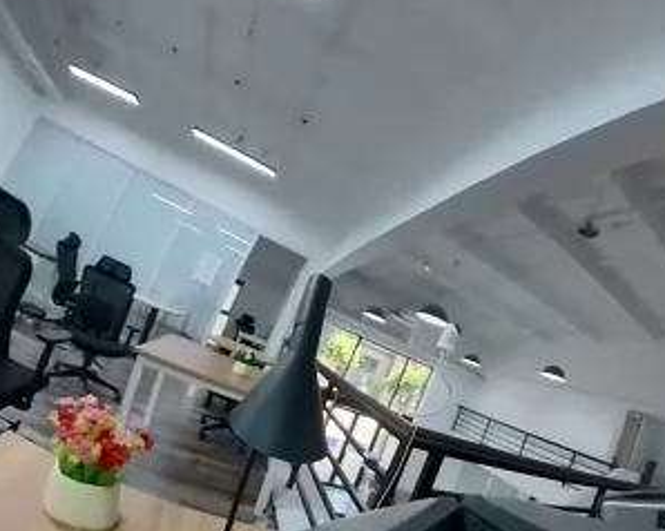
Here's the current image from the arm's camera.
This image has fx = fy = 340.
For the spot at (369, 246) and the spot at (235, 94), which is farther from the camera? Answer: The spot at (235, 94)
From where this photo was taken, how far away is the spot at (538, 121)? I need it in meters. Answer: Approximately 1.31 m
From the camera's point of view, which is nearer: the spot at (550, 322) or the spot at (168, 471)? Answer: The spot at (168, 471)
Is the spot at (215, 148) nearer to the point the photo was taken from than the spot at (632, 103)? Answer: No
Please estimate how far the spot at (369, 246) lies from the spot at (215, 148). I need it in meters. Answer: Approximately 3.80 m
